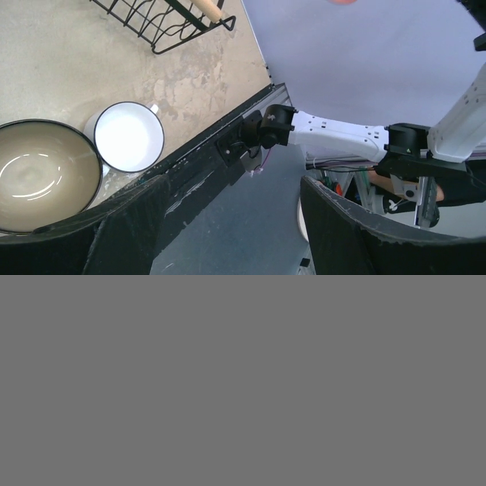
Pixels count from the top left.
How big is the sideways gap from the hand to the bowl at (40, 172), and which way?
Left 26.0cm
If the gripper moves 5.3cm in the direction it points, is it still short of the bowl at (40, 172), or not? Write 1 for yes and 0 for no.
1
